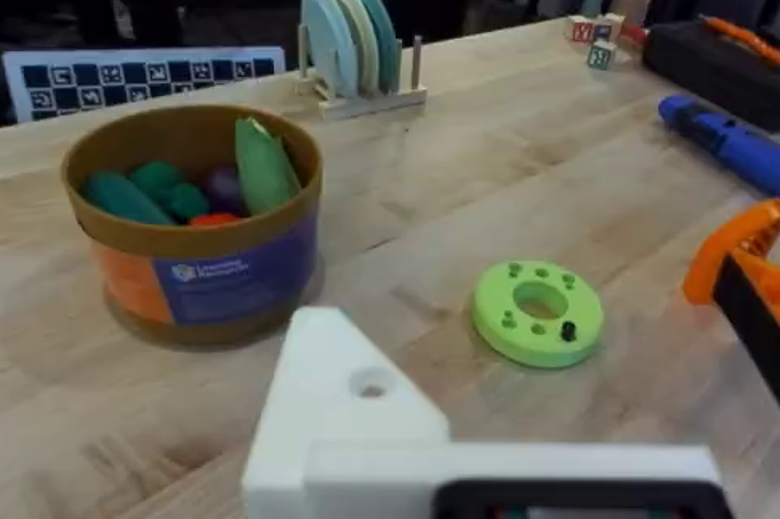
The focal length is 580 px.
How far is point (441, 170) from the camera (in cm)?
55.0
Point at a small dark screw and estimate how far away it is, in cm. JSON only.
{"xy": [569, 332], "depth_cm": 36.7}
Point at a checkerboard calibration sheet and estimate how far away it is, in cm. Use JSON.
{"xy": [63, 80], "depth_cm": 136.0}
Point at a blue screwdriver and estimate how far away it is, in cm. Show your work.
Pixel: (771, 167)
Edges: (737, 172), (756, 135)
Size in the image = √((756 − 737)² + (172 − 135)²) = 42 px
Real size ≈ 4.1 cm
Depth = focal length × real size / size in the image = 580 × 4.1 / 42 = 56.6 cm
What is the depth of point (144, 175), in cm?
35.5
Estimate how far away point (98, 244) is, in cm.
30.5
